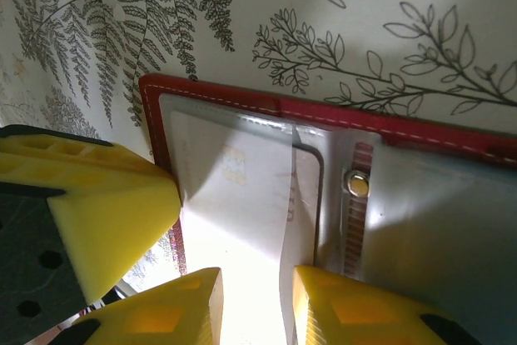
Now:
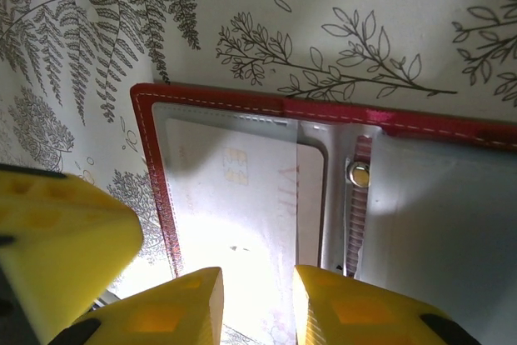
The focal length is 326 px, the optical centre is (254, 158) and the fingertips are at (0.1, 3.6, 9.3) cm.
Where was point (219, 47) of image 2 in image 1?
[256, 49]
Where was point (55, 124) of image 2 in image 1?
[84, 125]
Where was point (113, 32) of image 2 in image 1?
[140, 31]
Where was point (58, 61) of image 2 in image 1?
[86, 61]
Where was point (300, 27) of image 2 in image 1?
[355, 26]
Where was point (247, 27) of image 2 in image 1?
[290, 27]
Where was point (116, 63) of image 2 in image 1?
[143, 65]
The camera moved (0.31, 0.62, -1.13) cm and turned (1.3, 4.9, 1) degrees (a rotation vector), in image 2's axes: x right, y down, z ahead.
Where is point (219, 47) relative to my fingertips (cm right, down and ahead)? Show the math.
In image 1: (256, 49)
Lens distortion: small
With the camera's turn undone = (256, 49) rotated by (-1.3, -4.9, -1) degrees = (226, 57)
Disparity in y = 57 - 47 = 10 px
Pixels from centre = 57 - 158 = -101 px
Depth = (focal length · move down - pixels from centre · move ahead) / disparity = (326 · 0.62 - (-101) · (-1.13)) / 10 = (202.12 - 114.13) / 10 = 87.99 / 10 = 8.8 cm
Right of the camera = (x - centre x) · depth / focal length = (219 - 254) · 8.8 / 326 = -0.9 cm
Down from the camera = (y - centre y) · depth / focal length = (47 - 158) · 8.8 / 326 = -3.0 cm
Offset = (right, down, depth) - fingertips = (-0.9, -3.0, 8.8) - (0.1, 3.6, 9.3) = (-1.0, -6.6, -0.5) cm
If I closed now, would that point be between the fingertips? no
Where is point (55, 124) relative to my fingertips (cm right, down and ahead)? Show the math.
In image 1: (84, 125)
Lens distortion: small
With the camera's turn undone = (84, 125) rotated by (-1.3, -4.9, -1) degrees = (47, 134)
Disparity in y = 134 - 124 = 10 px
Pixels from centre = 134 - 158 = -24 px
Depth = (focal length · move down - pixels from centre · move ahead) / disparity = (326 · 0.62 - (-24) · (-1.13)) / 10 = (202.12 - 27.12) / 10 = 175 / 10 = 17.5 cm
Right of the camera = (x - centre x) · depth / focal length = (55 - 254) · 17.5 / 326 = -10.7 cm
Down from the camera = (y - centre y) · depth / focal length = (124 - 158) · 17.5 / 326 = -1.8 cm
Offset = (right, down, depth) - fingertips = (-10.7, -1.8, 17.5) - (0.1, 3.6, 9.3) = (-10.8, -5.4, 8.2) cm
If I closed now, would that point be between the fingertips? no
